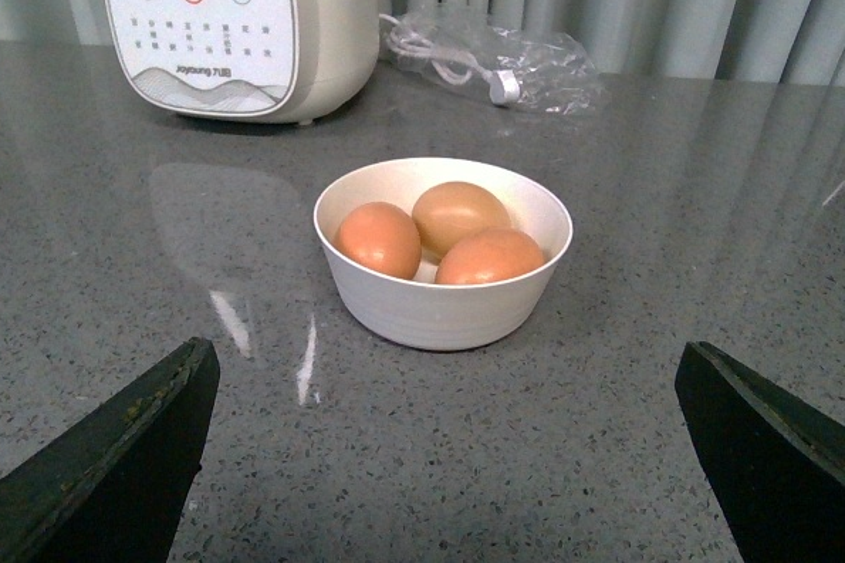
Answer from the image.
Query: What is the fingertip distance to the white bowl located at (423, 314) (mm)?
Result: 128 mm.
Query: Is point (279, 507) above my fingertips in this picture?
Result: No.
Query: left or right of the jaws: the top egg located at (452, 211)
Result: Right.
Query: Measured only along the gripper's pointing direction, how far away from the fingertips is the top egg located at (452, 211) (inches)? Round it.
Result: 7 in.
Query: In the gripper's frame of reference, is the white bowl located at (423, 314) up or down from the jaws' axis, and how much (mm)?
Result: Down 74 mm.
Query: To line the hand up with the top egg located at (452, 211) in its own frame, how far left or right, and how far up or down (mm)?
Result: Right 21 mm, down 62 mm.
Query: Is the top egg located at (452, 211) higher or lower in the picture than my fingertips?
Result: Higher.
